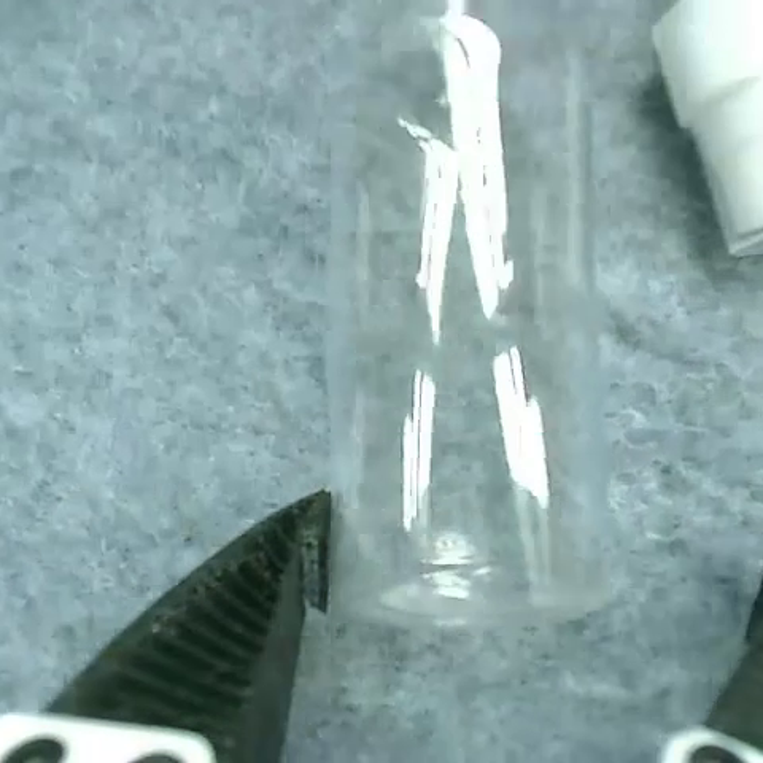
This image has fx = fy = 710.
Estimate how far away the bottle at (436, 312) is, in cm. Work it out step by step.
Real size: about 4.9 cm
Endpoints: (330, 313), (598, 312)
Apparent size = sqrt((598 - 330)^2 + (313 - 312)^2) = 268 px
Distance = focal length * real size / apparent size = 710 * 4.9 / 268 = 13.0 cm
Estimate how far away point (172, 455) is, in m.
0.139
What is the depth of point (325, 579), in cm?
11.6
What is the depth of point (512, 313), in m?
0.130
